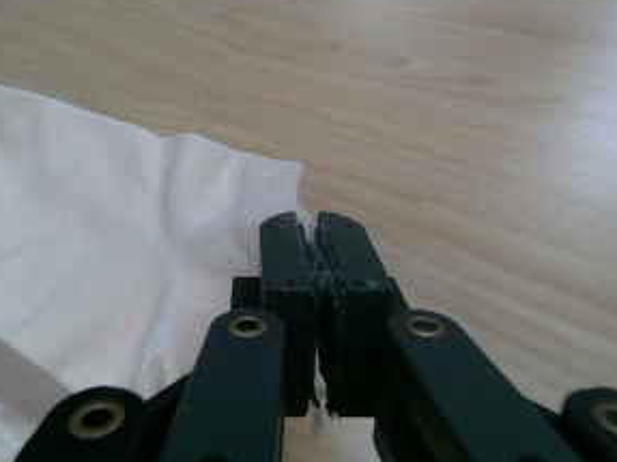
- Can you tell me which is farther away, the surface at (237, 20) or the surface at (278, 325)?
- the surface at (237, 20)
- How far from the camera would you say the surface at (375, 269) is?
- 0.085 m
- How far back is the surface at (198, 323) relative to the surface at (394, 340), as seen by the camera?
- 0.061 m
